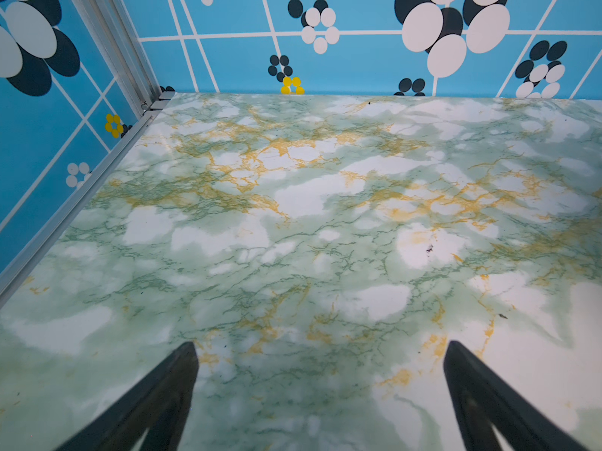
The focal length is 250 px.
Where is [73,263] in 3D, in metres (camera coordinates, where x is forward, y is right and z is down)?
(0.219, -0.183, 0.028)

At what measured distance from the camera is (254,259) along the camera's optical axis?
0.695 ft

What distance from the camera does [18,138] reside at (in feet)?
0.894

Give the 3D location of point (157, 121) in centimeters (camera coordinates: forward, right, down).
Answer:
(34.4, -18.9, -13.1)

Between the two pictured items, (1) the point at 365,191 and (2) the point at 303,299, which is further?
(1) the point at 365,191

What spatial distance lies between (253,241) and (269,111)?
20.4cm

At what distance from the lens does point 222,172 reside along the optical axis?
277mm

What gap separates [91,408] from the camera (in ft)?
0.525

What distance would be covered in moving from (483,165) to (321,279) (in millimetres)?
223

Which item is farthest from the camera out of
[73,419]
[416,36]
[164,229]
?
[416,36]

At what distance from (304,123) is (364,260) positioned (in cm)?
20.2

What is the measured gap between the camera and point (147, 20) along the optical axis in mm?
357

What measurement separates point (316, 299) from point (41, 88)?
365 millimetres

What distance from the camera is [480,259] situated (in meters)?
0.199

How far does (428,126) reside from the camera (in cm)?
31.3

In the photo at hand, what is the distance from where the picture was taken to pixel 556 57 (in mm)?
341

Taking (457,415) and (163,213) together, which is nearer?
(457,415)

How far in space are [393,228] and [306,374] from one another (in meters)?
0.130

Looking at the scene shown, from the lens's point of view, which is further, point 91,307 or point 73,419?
point 91,307

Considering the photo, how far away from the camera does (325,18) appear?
33.8 centimetres

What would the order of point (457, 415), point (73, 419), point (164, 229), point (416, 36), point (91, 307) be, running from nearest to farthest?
1. point (457, 415)
2. point (73, 419)
3. point (91, 307)
4. point (164, 229)
5. point (416, 36)

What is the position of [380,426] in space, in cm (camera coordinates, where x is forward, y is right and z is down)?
(14.5, 4.5, 10.4)
